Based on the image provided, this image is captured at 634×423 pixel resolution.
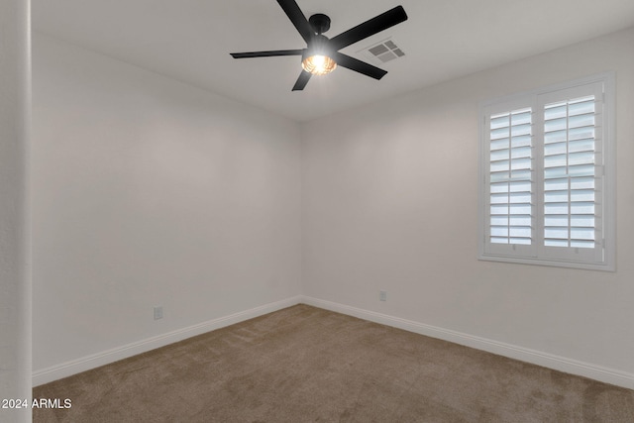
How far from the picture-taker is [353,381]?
250cm

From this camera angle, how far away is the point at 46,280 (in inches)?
98.6

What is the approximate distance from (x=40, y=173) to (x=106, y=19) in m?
1.28

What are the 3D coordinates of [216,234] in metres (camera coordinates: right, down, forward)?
(-1.16, 0.26, 3.67)

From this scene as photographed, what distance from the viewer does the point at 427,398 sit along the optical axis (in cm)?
228

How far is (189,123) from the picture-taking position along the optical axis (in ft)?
11.3

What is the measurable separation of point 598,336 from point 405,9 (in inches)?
115

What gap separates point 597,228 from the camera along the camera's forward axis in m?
2.52

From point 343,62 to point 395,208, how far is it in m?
1.96

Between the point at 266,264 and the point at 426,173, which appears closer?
the point at 426,173

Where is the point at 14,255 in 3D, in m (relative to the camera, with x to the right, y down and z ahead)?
(-0.45, 0.07, 0.48)

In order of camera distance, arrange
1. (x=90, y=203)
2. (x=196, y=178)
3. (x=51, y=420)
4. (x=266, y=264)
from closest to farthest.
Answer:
(x=51, y=420)
(x=90, y=203)
(x=196, y=178)
(x=266, y=264)

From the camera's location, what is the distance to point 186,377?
2.55 m

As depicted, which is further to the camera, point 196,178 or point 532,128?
point 196,178

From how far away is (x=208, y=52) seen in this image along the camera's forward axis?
2.77 m

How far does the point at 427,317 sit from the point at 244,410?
2.17 metres

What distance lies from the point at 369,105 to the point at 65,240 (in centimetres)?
344

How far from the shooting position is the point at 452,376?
8.44 ft

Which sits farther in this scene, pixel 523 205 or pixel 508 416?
pixel 523 205

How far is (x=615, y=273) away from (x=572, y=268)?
0.87 feet

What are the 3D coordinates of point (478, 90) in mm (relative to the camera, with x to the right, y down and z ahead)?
(1606, -1198, 3146)

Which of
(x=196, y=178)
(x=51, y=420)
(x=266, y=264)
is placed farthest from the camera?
(x=266, y=264)

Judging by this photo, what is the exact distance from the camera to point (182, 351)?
3043 millimetres
